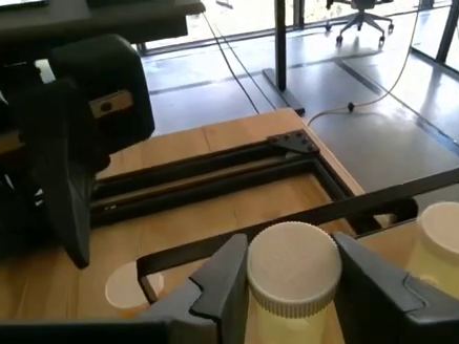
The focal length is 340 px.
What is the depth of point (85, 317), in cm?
33.0
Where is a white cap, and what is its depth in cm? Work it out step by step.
Pixel: (292, 253)
Edge pixels: (294, 222), (294, 317)
Apparent span = 317 − 222 = 95 px
Physical span ≈ 2.6 cm
Distance from the camera = focal length × physical span ÷ apparent span = 340 × 2.6 ÷ 95 = 9.3 cm
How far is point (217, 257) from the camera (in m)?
0.087
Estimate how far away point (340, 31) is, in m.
3.381
